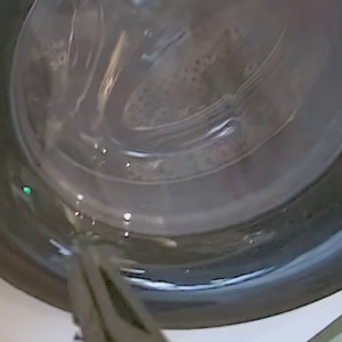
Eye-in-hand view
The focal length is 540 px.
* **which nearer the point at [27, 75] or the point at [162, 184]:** The point at [27, 75]
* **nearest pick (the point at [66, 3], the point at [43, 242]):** The point at [66, 3]
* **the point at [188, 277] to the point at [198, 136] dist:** 0.14 metres
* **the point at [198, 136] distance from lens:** 0.54 metres
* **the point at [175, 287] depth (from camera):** 0.56 metres
